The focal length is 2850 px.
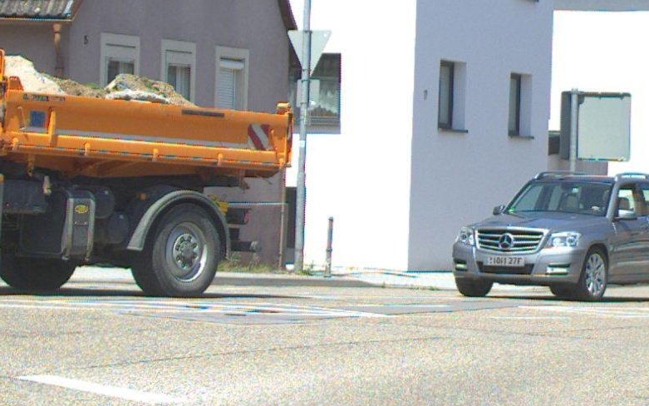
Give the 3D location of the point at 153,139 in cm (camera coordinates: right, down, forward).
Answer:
(-166, -61, 2767)

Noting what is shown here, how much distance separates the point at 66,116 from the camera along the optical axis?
26.8 m

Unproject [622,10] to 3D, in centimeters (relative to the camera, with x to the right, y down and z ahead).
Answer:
(705, -453, 6726)

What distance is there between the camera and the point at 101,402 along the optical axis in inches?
613

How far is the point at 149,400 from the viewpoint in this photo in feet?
51.4

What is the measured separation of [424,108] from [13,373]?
3189 cm

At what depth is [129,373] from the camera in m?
17.4

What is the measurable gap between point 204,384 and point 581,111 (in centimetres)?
5119

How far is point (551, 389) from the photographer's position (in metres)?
18.5

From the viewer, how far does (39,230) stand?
28.0 metres

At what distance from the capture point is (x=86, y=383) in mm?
16493

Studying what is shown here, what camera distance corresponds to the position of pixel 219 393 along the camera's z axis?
16304 mm

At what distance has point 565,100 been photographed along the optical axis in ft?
186

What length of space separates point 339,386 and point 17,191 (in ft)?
30.8

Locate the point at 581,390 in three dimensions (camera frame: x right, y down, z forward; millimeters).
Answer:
(1656, 1202, 18314)
